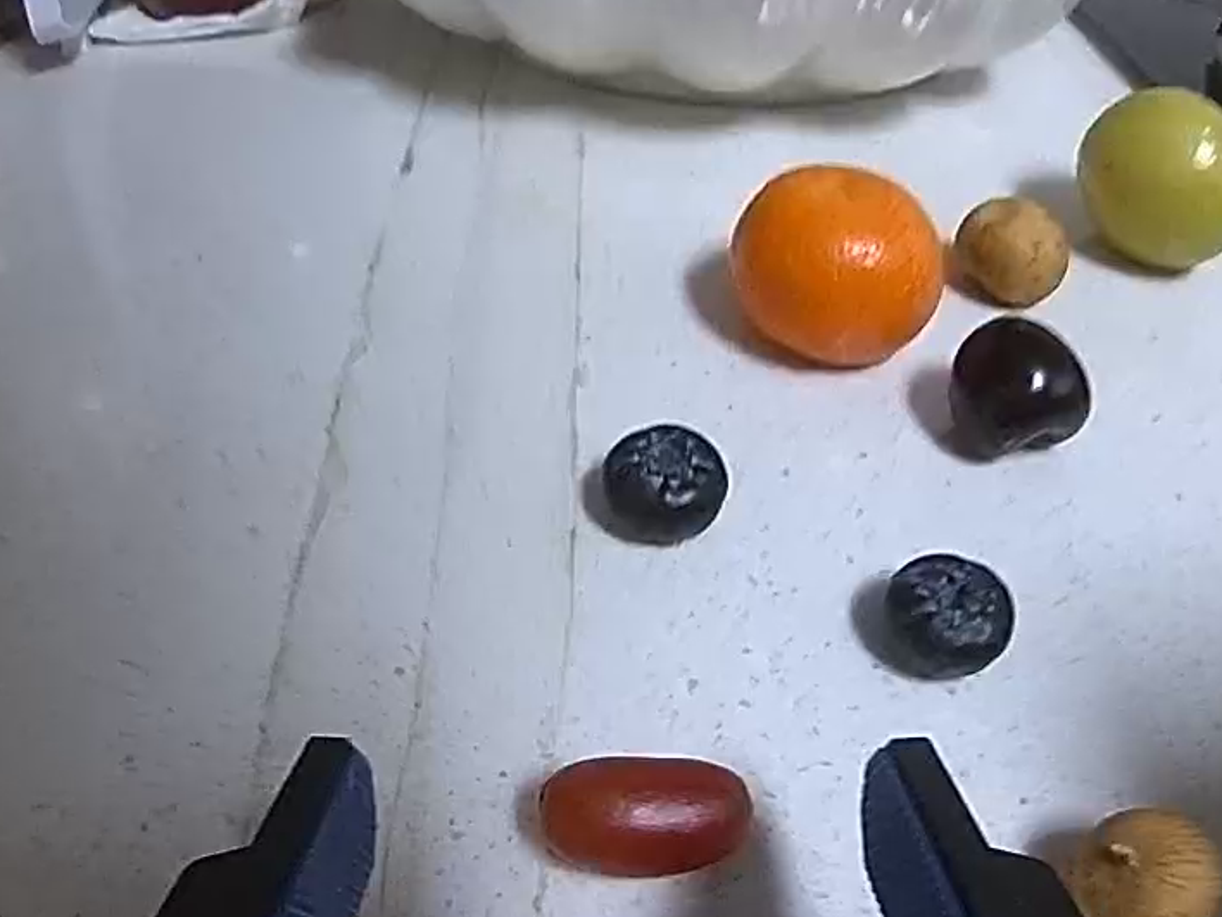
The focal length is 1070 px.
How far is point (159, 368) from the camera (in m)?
0.223
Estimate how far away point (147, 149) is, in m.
0.295
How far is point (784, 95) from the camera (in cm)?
30.0
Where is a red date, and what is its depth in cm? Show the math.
Location: (646, 812)
Edges: (535, 816), (753, 816)
Apparent size = 753 - 535 = 218 px
Actual size ~ 3.0 cm
Depth = focal length * actual size / apparent size = 1070 * 3.0 / 218 = 14.7 cm
